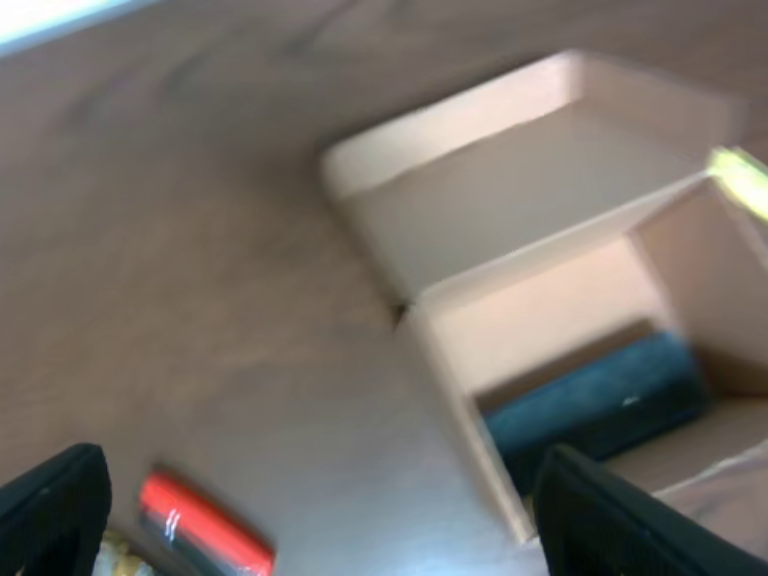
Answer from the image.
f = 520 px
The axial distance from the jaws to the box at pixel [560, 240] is 21.3 centimeters.
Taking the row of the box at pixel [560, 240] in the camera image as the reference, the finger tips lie below it.
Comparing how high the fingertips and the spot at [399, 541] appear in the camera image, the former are higher.
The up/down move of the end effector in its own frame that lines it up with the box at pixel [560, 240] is 3.6 centimeters down.
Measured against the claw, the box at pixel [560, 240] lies right.
